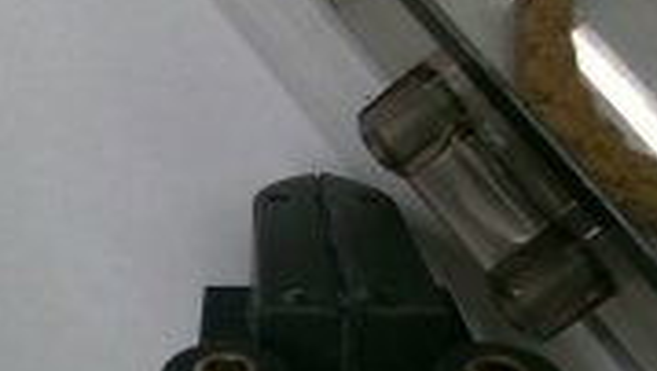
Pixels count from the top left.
Operator: please estimate depth for point [27, 38]
Measure in centimeters. Return JSON.
Robot: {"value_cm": 12}
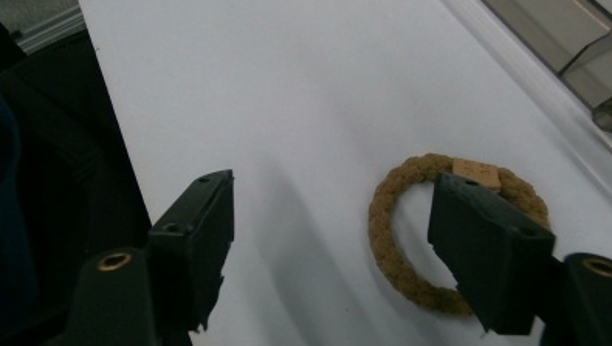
Operator: please estimate depth for point [433, 126]
Measure in centimeters. Return JSON.
Robot: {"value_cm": 13}
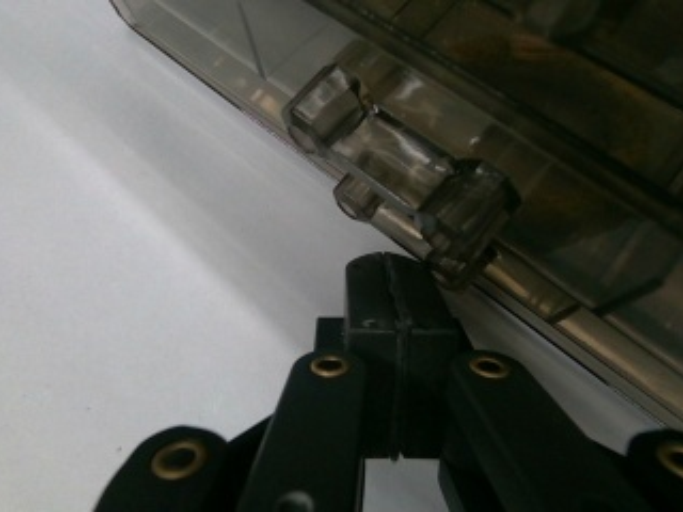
Operator: please estimate depth for the drawer handle near [395, 161]
Measure in centimeters. Return JSON.
Robot: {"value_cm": 7}
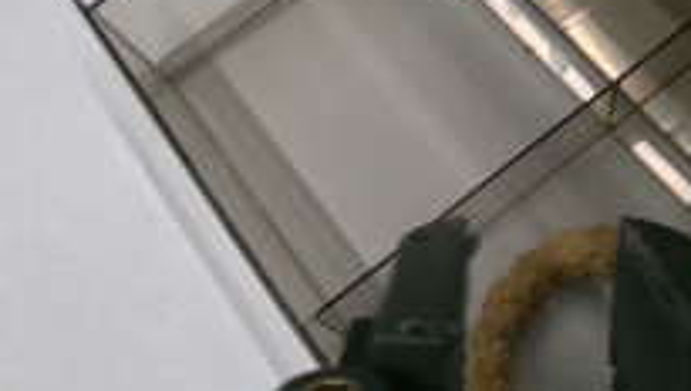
Operator: please estimate depth for point [669, 288]
Measure in centimeters. Return JSON.
Robot: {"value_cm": 7}
